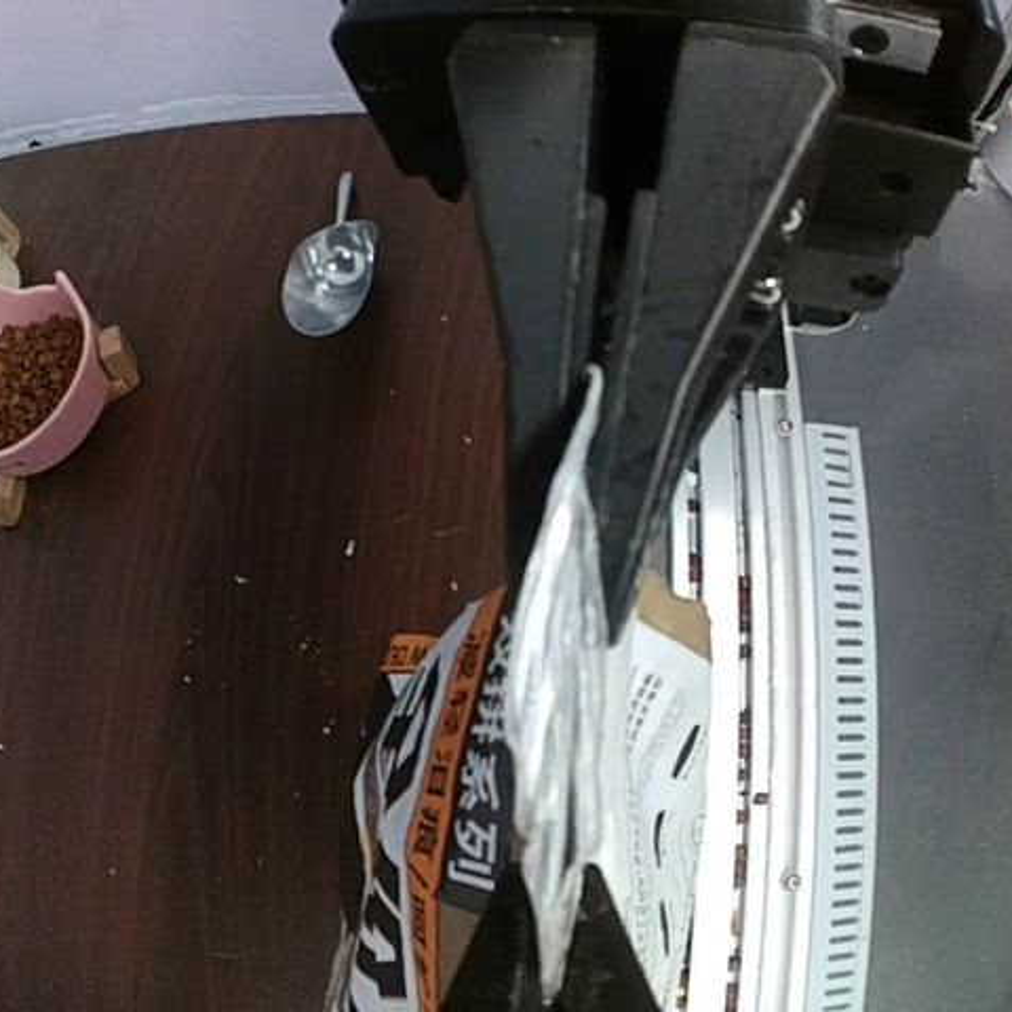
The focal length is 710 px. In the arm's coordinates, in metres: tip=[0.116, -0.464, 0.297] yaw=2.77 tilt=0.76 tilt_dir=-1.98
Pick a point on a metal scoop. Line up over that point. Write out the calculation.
Metal scoop: pixel (329, 273)
Going straight down, the gripper lands at: (551, 894)
Gap right in the image ≈ -0.128 m
Gap up in the image ≈ 0.303 m
Image right, in the arm's axes = (cos(yaw), sin(yaw)) = (cos(2.77), sin(2.77)) = (-0.932, 0.363)
Image up, in the arm's axes = (-sin(yaw), cos(yaw)) = (-0.363, -0.932)
Move = gap right × image right + gap up × image up = -0.128 × (-0.932, 0.363) + 0.303 × (-0.363, -0.932) = (0.009, -0.329) m
Target = tip + move = (0.116, -0.464) + (0.009, -0.329) = (0.125, -0.793) m
Length of the move = √(0.009² + (-0.329)²) = 0.329 m
Lined up to begin with (within 0.02 m)? 0.329 ≥ 0.02, so no
